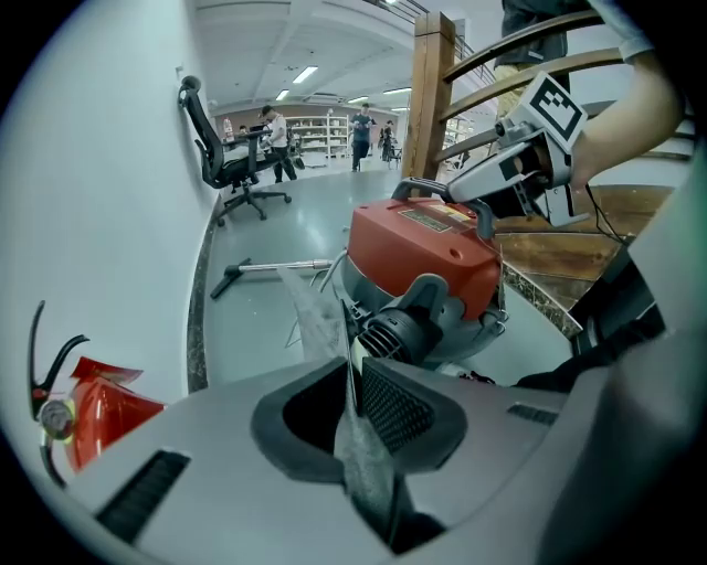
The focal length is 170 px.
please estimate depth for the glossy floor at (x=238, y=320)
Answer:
54.0 cm
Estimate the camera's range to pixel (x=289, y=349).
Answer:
48.5 cm
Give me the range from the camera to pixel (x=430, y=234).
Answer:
15.6 cm
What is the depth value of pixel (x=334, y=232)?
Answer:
103.3 cm
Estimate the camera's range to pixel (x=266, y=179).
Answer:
218.0 cm
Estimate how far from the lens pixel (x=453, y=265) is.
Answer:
12.7 cm
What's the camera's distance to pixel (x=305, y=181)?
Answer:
205.6 cm
